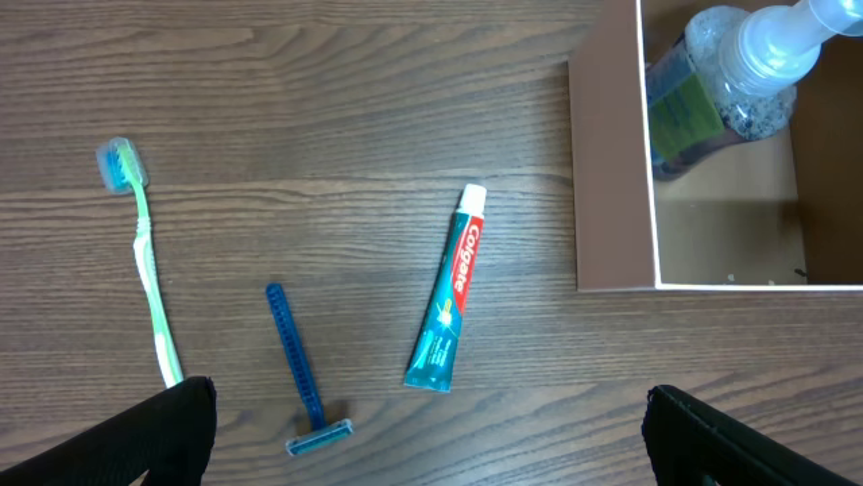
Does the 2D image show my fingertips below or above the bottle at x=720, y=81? below
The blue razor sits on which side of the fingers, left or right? left
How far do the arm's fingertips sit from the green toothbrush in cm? 31.1 cm
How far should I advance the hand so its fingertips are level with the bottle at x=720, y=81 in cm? 18.6 cm
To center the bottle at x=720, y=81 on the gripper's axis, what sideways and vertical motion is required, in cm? right 16.0 cm and up 4.7 cm
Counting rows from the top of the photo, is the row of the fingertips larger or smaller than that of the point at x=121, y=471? smaller
